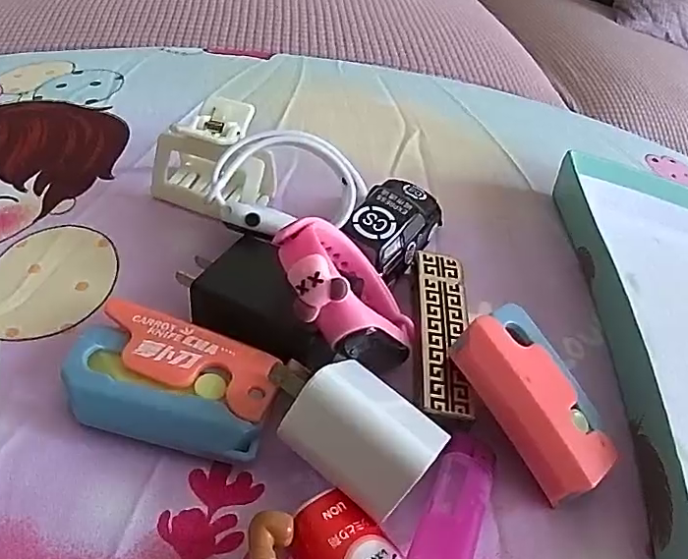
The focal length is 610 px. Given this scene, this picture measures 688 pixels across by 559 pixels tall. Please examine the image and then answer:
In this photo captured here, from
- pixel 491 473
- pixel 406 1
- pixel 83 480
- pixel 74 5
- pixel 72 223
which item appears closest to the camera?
pixel 83 480

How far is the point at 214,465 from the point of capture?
0.599 feet

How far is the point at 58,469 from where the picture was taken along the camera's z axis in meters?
0.17

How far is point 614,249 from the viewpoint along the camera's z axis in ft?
1.02

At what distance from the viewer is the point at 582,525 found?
7.57 inches

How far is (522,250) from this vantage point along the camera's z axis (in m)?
0.29

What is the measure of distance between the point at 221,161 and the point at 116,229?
0.06 m

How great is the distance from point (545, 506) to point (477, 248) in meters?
0.13

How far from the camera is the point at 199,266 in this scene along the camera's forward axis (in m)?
0.25

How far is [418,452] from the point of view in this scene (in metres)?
0.16

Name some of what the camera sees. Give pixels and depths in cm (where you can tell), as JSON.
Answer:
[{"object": "black plug", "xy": [252, 294], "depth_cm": 20.9}, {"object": "coral-and-blue case", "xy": [532, 407], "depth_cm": 19.3}, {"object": "black toy car", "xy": [394, 225], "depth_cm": 24.9}, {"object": "white charger", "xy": [360, 431], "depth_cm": 16.5}, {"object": "coiled cable", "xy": [326, 149]}, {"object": "carrot knife", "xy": [163, 377], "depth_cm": 18.4}]

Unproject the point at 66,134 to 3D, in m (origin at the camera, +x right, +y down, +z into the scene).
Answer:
(-0.145, -0.088, 0.307)

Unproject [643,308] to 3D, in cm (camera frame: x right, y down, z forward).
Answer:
(15.2, 0.4, 28.0)

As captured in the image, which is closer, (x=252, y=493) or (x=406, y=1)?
(x=252, y=493)

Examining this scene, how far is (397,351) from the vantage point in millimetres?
213

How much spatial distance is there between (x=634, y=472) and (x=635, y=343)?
50mm

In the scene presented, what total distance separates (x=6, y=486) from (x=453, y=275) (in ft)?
0.62

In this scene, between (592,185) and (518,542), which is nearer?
(518,542)
